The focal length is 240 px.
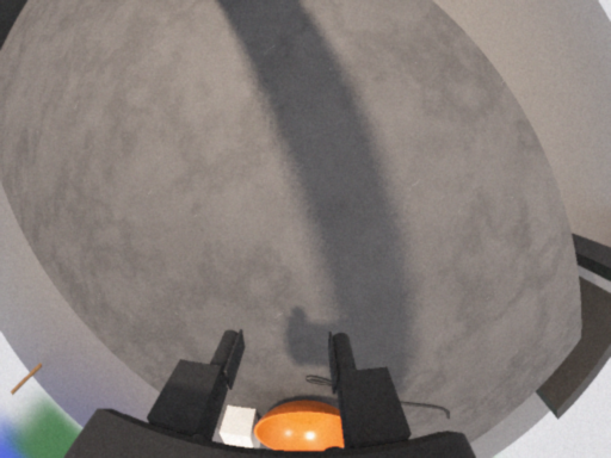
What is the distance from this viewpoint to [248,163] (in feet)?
0.672

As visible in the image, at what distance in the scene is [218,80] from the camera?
0.186 meters

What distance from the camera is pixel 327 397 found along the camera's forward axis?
273mm

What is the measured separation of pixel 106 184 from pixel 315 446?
45.6cm

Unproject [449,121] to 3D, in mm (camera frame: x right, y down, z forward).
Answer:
(140, -105, 192)

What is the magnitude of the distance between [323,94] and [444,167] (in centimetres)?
13.2

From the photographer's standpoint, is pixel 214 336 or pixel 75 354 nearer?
pixel 214 336

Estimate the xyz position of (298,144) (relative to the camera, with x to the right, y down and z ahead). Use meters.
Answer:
(-0.006, -0.073, 0.201)

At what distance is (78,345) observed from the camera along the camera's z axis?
1.069 m

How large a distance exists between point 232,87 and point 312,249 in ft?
0.552

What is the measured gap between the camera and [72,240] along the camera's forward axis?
225 millimetres

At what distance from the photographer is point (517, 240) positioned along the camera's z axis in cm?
21.9

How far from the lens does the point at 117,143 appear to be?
0.648 feet

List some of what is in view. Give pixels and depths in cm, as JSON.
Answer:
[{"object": "bowl", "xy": [301, 427], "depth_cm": 28.5}, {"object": "box", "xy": [240, 427], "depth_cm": 24.6}]

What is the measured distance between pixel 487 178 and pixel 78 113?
0.491 meters

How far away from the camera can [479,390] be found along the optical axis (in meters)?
0.285

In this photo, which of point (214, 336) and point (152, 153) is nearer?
point (152, 153)

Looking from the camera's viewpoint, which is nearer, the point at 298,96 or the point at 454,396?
the point at 298,96
